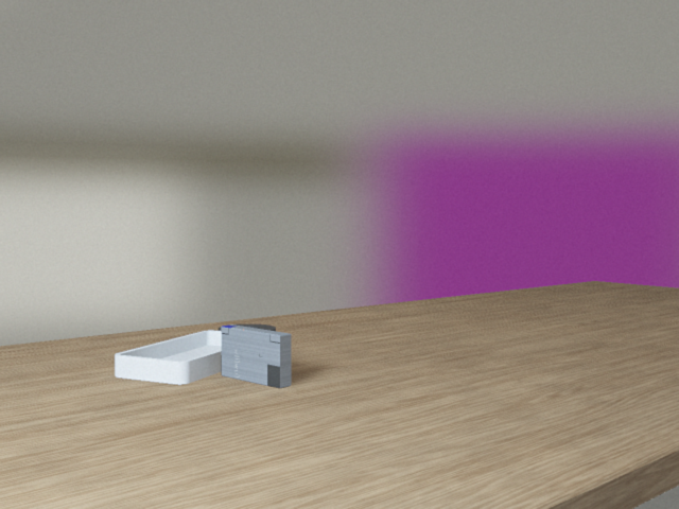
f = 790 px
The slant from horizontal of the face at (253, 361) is 90°.
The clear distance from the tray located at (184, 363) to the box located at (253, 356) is 11 millimeters.
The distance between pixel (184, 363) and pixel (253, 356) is 66 millimeters.
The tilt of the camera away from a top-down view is 86°.
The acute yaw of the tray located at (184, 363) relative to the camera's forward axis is 23°.
